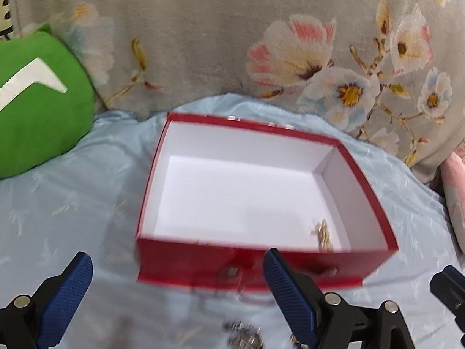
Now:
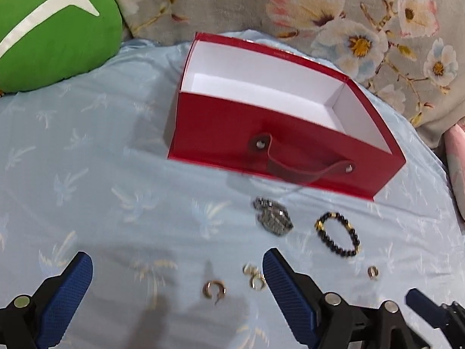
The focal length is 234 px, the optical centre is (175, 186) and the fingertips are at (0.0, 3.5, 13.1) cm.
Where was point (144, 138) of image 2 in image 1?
[114, 254]
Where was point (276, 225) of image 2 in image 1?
[246, 348]
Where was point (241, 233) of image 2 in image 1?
out of view
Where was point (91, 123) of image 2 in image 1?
[62, 232]
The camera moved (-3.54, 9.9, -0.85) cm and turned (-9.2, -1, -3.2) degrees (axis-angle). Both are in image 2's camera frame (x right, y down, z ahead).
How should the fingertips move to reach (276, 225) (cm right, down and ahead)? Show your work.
Match in image 1: (246, 348)
Lens distortion: too large to triangulate
Estimated depth ~ 22.3 cm
Right of the camera ~ 10.3 cm
Down from the camera ~ 4.0 cm
From the fingertips = (right, down, depth) - fingertips = (10.3, 4.0, 22.3) - (0.0, 3.5, 13.1) = (10.3, 0.5, 9.2) cm
Between the fingers? no
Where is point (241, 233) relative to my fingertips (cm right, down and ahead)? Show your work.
Match in image 1: out of view, so can't triangulate
Estimated depth ~ 22.4 cm
Right of the camera ~ 6.6 cm
Down from the camera ~ 4.7 cm
From the fingertips = (right, down, depth) - fingertips = (6.6, 4.7, 22.4) - (0.0, 3.5, 13.1) = (6.6, 1.2, 9.3) cm
Between the fingers? no
